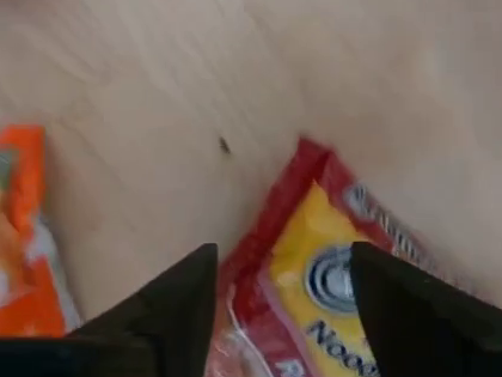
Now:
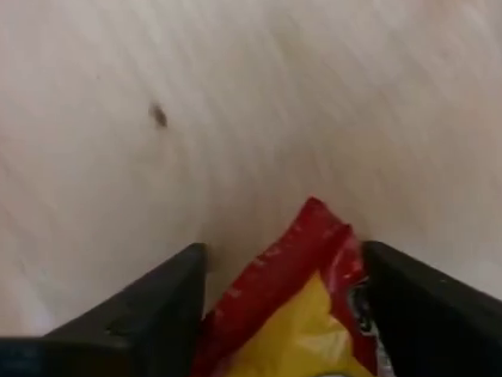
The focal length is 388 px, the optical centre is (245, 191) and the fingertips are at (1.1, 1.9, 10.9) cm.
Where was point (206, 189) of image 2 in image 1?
[258, 187]
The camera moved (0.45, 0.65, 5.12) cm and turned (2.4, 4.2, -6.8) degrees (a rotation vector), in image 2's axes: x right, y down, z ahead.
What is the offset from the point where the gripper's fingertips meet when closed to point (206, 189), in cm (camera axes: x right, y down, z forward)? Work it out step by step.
Same point in image 1: (258, 187)
Lens distortion: small
Corrected for the turn = (258, 187) rotated by (-2.4, -4.2, 6.8) degrees = (229, 203)
Parallax in x = 229 − 206 = 23 px
Pixels from centre = 229 − 245 = -16 px
Depth = (focal length × move right − pixels from centre × move ahead) / parallax = (388 × 0.45 − (-16) × 5.12) / 23 = (174.6 − (-81.92)) / 23 = 256.52 / 23 = 11.2 cm
Right of the camera = (x − centre x) × depth / focal length = (206 − 245) × 11.2 / 388 = -1.1 cm
Down from the camera = (y − centre y) × depth / focal length = (189 − 191) × 11.2 / 388 = -0.1 cm
Offset = (right, down, depth) − fingertips = (-1.1, -0.1, 11.2) − (1.1, 1.9, 10.9) = (-2.2, -2.0, 0.3) cm
Would the fingertips close on that exact spot? maybe
